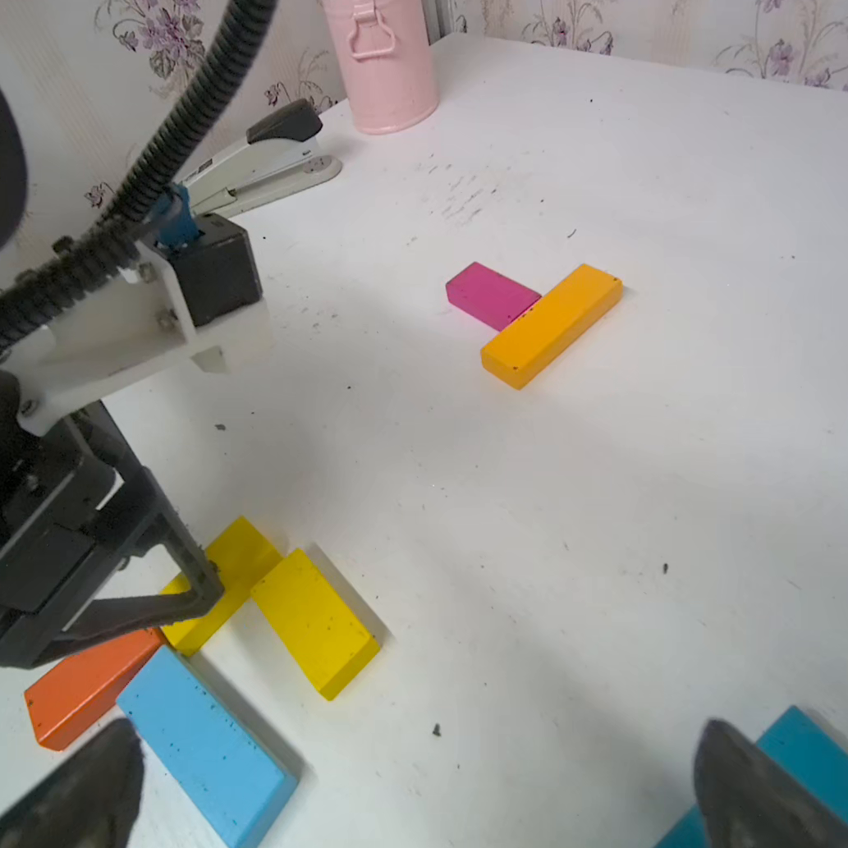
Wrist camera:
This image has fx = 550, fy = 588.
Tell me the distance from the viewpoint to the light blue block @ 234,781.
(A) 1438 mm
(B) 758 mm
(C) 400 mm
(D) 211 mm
(D)
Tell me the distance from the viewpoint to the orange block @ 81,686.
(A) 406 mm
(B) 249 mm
(B)
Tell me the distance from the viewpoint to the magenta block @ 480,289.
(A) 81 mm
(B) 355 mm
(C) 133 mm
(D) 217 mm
(B)
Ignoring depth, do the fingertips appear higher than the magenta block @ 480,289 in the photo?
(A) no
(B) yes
(A)
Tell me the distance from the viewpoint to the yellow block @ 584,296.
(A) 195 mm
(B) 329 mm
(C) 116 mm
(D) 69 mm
(B)
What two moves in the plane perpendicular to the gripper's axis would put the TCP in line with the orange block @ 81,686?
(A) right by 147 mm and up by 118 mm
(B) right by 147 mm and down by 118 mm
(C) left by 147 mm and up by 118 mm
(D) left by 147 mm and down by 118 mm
(D)
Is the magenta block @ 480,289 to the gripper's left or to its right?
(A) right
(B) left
(A)
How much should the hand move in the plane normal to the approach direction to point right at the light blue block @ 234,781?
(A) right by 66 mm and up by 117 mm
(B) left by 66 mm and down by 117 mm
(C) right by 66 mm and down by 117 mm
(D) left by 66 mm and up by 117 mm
(B)
